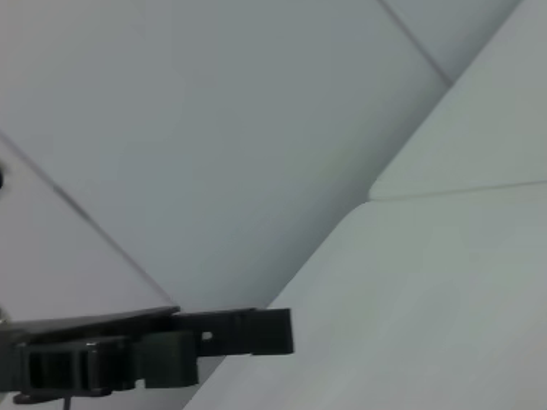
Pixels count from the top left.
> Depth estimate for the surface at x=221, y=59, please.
0.900 m
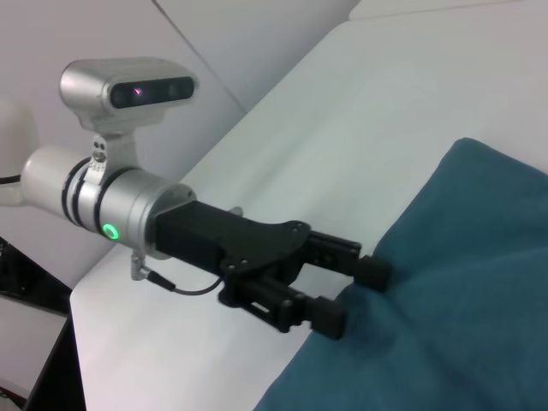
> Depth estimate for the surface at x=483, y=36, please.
0.526 m
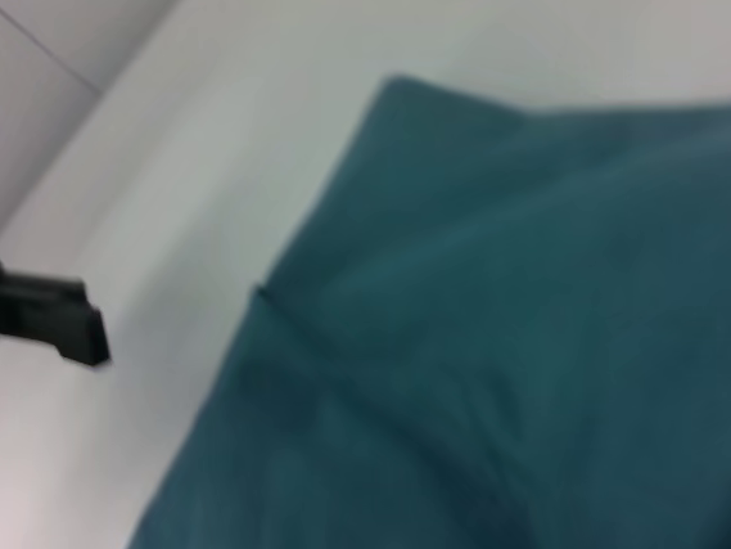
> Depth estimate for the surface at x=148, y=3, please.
0.823 m
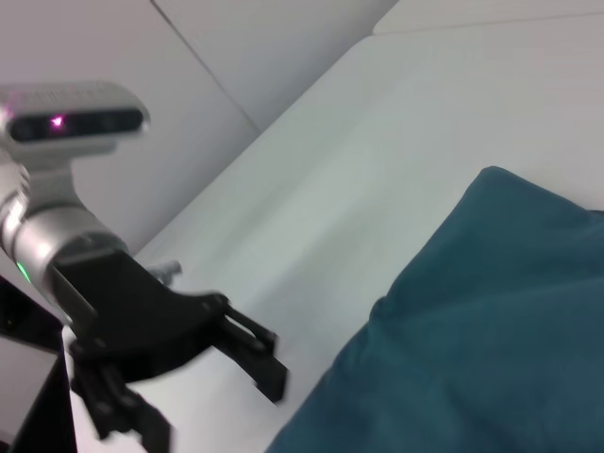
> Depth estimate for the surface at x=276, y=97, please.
0.882 m
